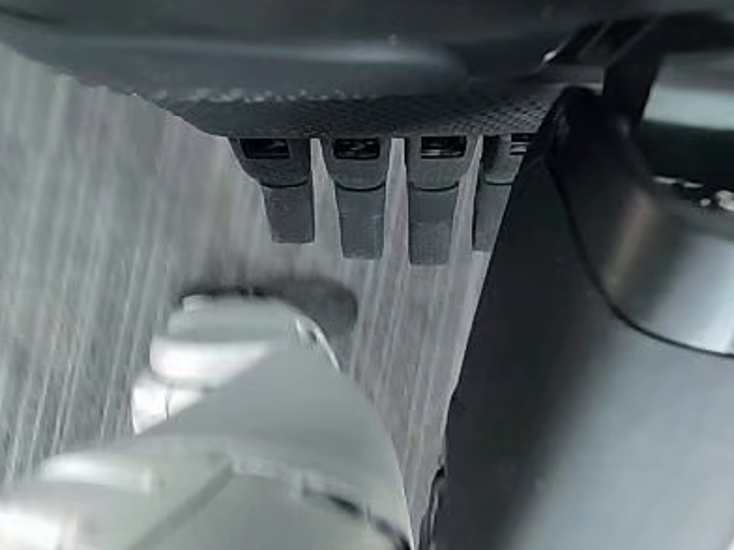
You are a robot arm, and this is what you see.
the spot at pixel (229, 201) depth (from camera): 59.8 cm.
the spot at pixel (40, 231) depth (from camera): 57.4 cm.
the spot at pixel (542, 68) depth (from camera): 6.3 cm.
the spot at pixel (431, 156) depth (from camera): 12.7 cm.
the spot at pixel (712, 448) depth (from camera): 5.9 cm.
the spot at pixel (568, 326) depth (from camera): 5.8 cm.
